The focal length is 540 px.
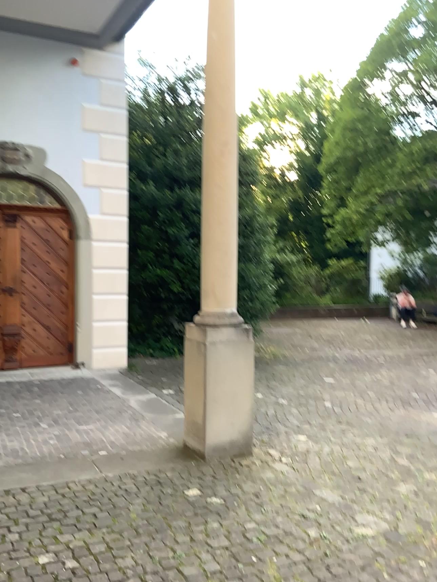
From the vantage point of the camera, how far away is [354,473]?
3532 millimetres

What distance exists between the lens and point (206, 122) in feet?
13.2

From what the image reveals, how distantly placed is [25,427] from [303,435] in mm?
2202

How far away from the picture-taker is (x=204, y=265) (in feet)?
13.5

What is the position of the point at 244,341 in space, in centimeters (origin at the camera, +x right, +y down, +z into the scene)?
(21, 40, 431)

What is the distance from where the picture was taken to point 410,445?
13.3 ft

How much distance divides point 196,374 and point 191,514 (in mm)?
1278

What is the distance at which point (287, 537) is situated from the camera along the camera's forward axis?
2.71 m

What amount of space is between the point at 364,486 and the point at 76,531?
171cm

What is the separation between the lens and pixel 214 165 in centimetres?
405

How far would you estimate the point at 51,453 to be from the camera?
3793 mm

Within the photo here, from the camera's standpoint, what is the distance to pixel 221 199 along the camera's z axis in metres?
4.09

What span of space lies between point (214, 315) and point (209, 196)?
2.95 feet

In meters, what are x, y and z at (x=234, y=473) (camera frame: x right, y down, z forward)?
(0.10, 1.18, 3.53)

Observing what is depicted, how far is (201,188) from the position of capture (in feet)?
13.3

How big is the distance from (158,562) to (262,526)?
61 centimetres

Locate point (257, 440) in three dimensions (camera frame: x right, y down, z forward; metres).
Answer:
(0.30, 1.14, 4.17)
